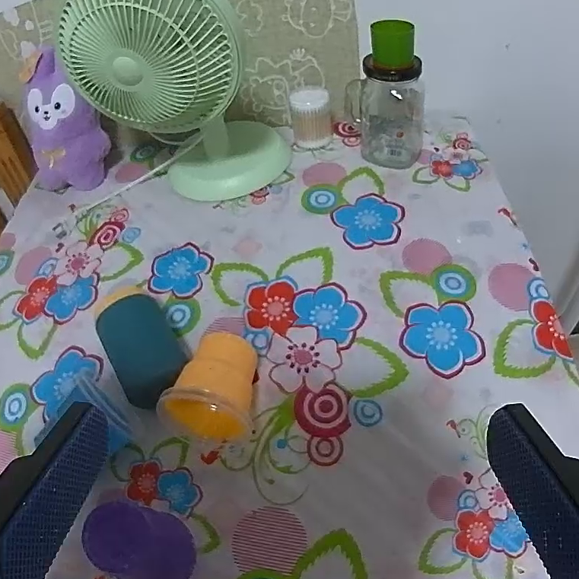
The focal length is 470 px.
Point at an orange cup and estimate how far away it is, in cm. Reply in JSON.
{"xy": [209, 399], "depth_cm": 32.6}
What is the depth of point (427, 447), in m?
0.354
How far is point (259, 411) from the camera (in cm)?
39.5
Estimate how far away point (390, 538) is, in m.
0.309
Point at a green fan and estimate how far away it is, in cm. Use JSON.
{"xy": [150, 45], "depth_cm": 39.0}
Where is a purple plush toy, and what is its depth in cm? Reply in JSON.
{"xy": [70, 144], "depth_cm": 60.5}
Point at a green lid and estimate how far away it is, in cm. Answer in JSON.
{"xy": [391, 34], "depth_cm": 47.6}
